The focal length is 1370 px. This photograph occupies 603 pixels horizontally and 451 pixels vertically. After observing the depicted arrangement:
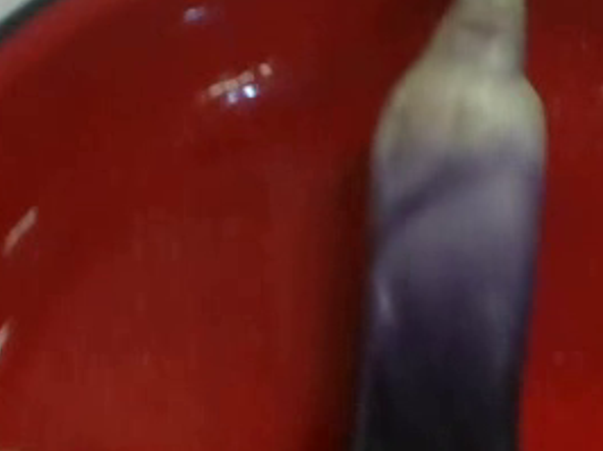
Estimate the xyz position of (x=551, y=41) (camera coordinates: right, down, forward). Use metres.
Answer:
(0.047, -0.034, 0.260)

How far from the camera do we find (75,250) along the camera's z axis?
0.898 ft

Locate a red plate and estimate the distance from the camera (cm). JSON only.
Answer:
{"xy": [98, 257], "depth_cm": 27.3}

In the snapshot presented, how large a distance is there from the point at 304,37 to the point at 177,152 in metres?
0.03

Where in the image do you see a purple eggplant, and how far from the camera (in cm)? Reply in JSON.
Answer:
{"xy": [449, 390], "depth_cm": 24.6}

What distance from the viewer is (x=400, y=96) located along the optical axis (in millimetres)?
250

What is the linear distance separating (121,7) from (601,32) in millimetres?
88

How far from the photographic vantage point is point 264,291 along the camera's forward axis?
10.59 inches

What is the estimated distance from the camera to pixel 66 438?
27.3 centimetres

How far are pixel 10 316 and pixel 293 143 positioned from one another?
0.07 m

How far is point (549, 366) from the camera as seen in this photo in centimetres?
26.0

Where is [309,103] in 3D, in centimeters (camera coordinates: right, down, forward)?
(0.2, -2.4, 26.8)

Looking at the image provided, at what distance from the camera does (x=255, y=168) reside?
10.62 inches

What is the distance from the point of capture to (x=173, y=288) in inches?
10.68

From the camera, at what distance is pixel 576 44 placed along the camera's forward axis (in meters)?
0.26

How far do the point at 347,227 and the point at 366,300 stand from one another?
1.9cm
